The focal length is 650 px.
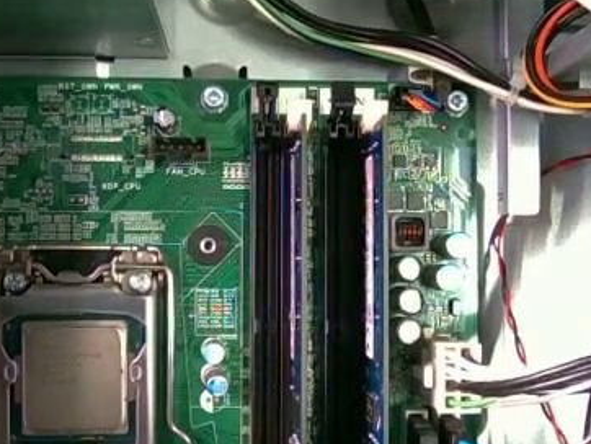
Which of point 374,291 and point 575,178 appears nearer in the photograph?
point 374,291

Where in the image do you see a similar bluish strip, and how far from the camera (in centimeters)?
(371, 284), 17.4 centimeters

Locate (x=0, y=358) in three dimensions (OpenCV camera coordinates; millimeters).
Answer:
(-83, 38, 176)

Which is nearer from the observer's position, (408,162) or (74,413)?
(74,413)

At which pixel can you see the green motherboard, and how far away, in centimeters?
[38,155], 18.7 centimeters

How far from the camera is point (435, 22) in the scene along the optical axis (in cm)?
21.2

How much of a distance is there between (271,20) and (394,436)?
0.132 m

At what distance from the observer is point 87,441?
177 millimetres

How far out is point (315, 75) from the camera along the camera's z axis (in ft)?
0.673

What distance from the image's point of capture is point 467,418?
0.191m

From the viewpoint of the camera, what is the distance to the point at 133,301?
181mm

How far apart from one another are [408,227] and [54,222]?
4.06 inches

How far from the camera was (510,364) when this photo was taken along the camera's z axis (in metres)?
0.203

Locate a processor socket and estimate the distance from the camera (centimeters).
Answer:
(77, 372), 17.8 centimeters

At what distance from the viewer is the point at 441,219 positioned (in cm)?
19.5

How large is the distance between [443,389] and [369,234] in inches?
1.78

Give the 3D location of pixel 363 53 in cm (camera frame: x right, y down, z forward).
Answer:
(2.0, -5.0, 19.6)

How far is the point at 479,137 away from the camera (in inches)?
8.16

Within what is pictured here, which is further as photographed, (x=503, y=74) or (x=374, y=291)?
(x=503, y=74)

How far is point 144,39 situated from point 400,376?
12.3 centimetres
